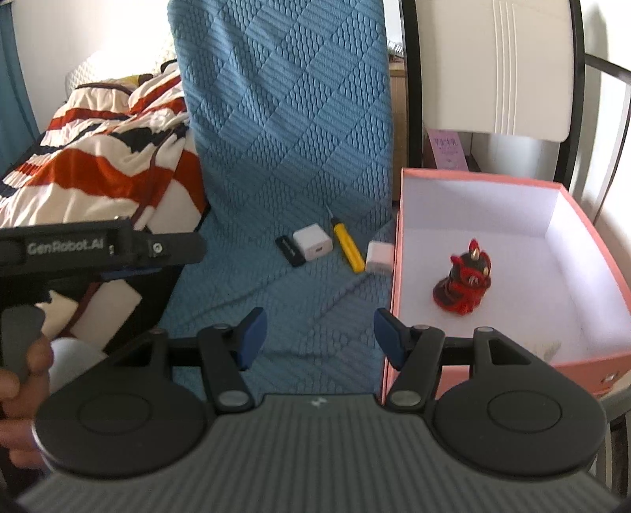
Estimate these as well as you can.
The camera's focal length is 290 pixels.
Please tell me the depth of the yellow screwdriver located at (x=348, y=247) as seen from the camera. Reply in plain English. It's about 44 centimeters away.
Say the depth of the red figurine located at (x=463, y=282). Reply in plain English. Looks like 32 centimeters.
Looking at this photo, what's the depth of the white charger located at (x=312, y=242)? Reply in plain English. It's about 46 centimeters away.
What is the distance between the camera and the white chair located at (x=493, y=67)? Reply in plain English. Depth: 31 centimeters.
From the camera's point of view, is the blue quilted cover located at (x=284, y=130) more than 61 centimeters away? no
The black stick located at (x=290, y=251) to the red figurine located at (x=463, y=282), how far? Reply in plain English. Best guess: 27 centimeters.
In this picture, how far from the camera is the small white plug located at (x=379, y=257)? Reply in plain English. About 42 centimeters from the camera.
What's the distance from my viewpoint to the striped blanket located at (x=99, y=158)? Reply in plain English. Its depth is about 38 centimeters.
